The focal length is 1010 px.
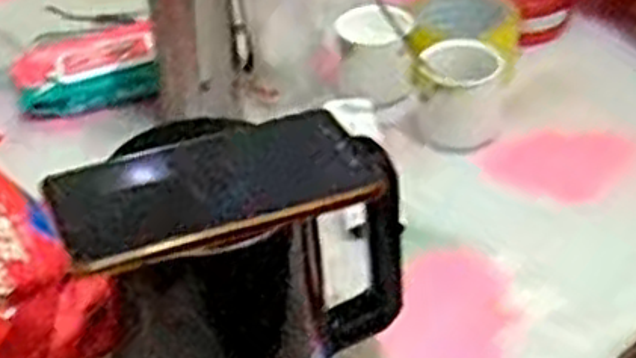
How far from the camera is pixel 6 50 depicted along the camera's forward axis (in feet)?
3.29

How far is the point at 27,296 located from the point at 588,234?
0.40 m

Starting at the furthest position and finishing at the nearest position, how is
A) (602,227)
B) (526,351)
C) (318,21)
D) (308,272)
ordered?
1. (318,21)
2. (602,227)
3. (526,351)
4. (308,272)

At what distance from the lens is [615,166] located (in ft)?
2.73

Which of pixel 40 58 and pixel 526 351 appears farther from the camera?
pixel 40 58

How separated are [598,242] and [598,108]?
192mm

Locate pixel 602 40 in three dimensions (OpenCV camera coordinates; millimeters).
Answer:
(256, -127, 943)

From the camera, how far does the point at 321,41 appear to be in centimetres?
87.7

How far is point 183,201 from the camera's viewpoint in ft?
1.70

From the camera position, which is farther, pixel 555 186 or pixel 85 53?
pixel 85 53

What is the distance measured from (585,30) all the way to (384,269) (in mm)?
436

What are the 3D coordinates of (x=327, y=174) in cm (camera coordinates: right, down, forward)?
(0.4, -0.2, 52.4)

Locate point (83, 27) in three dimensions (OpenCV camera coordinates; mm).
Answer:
(-235, -152, 994)

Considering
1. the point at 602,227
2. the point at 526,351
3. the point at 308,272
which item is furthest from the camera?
the point at 602,227

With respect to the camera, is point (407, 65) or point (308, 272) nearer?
point (308, 272)

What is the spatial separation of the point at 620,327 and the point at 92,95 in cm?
47.9

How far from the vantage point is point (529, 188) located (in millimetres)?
815

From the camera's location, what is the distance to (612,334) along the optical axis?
68.3 centimetres

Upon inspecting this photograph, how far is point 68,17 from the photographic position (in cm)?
100.5

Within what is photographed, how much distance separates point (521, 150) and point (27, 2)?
0.52m

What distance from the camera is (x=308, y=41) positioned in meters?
0.87

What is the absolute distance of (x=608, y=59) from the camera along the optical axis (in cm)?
92.6

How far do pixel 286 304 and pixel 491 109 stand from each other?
348 millimetres
